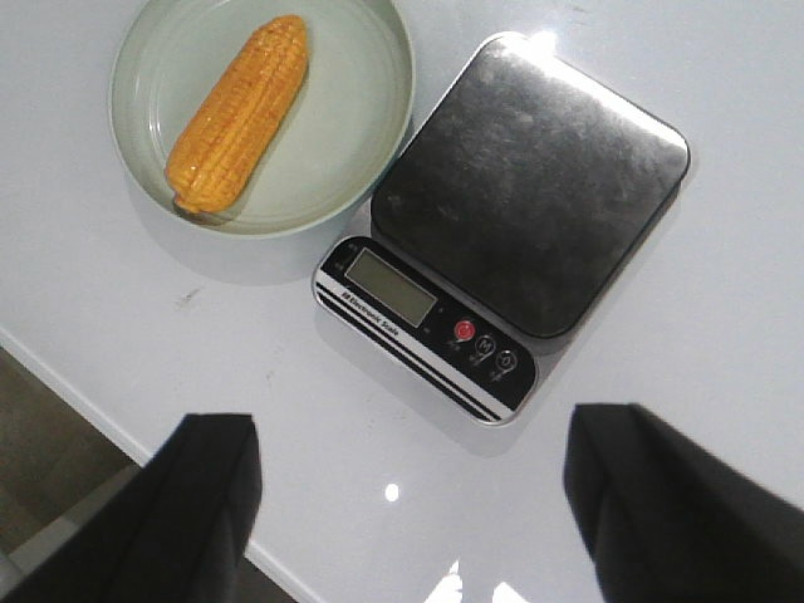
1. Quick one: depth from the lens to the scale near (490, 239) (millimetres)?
346
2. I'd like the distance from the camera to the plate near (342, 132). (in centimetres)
39.9
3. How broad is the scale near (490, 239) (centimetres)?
13.7
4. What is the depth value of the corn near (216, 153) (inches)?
14.5
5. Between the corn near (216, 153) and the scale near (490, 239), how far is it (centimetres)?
16.9
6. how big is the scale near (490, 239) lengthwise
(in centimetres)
19.2
